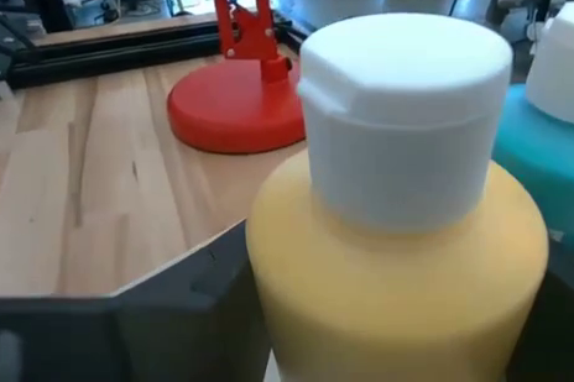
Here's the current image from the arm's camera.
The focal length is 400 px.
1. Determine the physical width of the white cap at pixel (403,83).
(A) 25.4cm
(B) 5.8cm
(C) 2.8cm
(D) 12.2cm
(C)
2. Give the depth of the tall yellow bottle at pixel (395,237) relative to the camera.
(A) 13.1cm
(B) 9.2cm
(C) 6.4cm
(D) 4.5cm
(C)
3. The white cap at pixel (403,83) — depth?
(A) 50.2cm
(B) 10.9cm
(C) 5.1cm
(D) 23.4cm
(C)
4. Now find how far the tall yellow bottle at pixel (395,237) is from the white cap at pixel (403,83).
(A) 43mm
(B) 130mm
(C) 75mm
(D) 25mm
(D)
